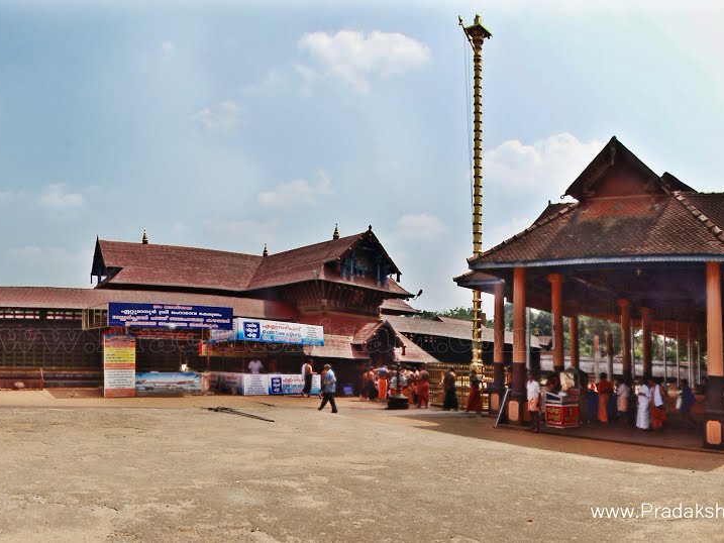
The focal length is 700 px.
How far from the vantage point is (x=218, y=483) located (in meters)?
9.02

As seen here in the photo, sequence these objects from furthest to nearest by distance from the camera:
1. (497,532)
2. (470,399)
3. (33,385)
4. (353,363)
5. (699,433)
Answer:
1. (353,363)
2. (33,385)
3. (470,399)
4. (699,433)
5. (497,532)

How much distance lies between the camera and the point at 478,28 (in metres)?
30.2

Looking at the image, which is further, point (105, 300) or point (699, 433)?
point (105, 300)

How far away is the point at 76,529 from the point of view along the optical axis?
22.0 feet

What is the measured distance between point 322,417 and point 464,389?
26.0 feet

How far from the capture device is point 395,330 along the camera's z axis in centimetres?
3419

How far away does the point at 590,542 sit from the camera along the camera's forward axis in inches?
281

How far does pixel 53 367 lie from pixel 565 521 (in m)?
25.3

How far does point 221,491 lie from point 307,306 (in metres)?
26.7

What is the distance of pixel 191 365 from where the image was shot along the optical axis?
30873 millimetres

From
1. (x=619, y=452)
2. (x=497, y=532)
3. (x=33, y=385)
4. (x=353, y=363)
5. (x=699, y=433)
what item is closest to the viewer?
(x=497, y=532)

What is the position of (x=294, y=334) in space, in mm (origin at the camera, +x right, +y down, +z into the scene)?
(-2807, 2613, 29020)

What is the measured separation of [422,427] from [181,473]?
9.09 meters

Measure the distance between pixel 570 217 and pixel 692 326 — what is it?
17.9 metres

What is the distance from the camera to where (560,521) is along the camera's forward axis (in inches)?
312

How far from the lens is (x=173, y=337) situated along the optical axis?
1084 inches

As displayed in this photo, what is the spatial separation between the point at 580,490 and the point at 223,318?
18918 millimetres

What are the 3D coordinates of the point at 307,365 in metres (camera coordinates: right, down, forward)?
(-2.21, 3.81, 28.29)

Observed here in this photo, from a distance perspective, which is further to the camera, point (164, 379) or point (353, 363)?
point (353, 363)

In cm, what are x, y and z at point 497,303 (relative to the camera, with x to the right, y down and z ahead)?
(418, 99, 2191)

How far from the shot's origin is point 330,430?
1552cm
